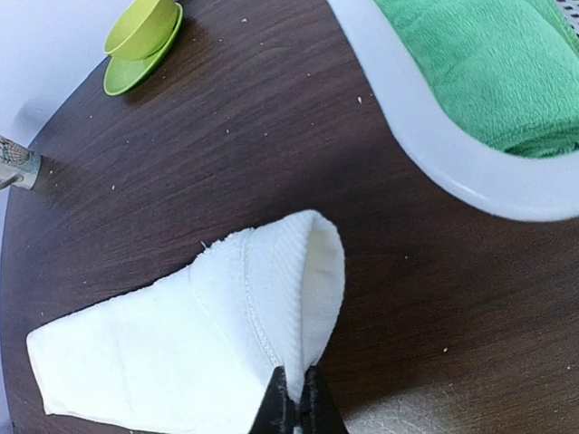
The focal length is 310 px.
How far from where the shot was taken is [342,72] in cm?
20.3

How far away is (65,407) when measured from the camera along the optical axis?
0.835ft

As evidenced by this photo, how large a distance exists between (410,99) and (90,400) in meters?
0.358

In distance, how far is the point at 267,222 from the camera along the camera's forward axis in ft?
0.658

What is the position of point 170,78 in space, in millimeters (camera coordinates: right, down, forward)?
(-131, -152, 298)

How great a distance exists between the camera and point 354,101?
0.193 metres

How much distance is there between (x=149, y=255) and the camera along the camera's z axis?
0.245 metres

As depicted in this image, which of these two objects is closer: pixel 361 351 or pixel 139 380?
pixel 361 351

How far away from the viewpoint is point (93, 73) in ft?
1.419

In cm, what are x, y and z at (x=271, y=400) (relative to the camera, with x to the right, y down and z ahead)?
(-0.5, 4.8, 7.0)

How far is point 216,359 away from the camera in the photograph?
0.545 feet

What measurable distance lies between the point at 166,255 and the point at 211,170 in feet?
0.256

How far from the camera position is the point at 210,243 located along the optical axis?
8.56 inches

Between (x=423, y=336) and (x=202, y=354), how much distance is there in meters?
0.130

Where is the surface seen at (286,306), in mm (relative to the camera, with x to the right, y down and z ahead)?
(-1, 28, 93)

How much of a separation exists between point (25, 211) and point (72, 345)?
0.375 m

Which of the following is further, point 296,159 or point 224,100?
point 224,100

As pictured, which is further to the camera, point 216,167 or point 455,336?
point 216,167

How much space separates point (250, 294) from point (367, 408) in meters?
0.105

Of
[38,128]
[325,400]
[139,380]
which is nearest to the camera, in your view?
[325,400]

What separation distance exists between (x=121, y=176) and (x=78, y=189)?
112 millimetres

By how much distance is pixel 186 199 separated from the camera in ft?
0.785

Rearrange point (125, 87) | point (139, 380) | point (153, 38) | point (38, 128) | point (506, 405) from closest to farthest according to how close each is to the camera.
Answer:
point (506, 405) → point (139, 380) → point (153, 38) → point (125, 87) → point (38, 128)
